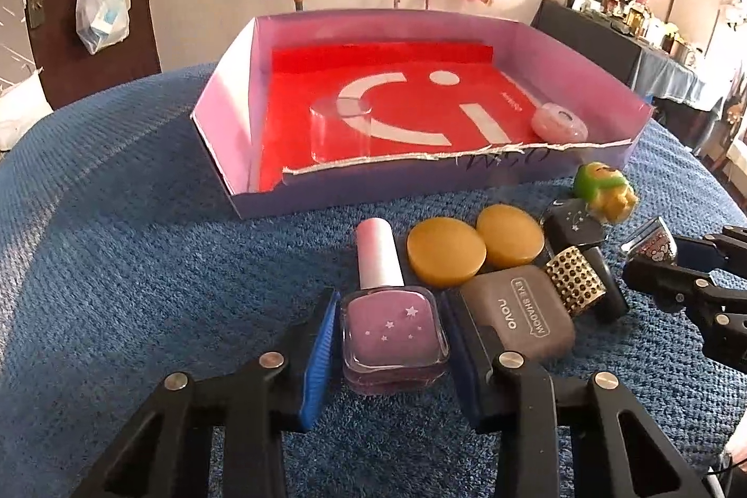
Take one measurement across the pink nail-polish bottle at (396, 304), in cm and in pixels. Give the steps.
Real size ~ 3.3 cm
Opposite edges: (341, 310), (434, 300)
Size in the image = sqrt((434 - 341)**2 + (310 - 300)**2) = 94 px
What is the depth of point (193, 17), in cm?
99.4
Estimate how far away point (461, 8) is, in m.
1.251
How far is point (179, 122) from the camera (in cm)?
24.2
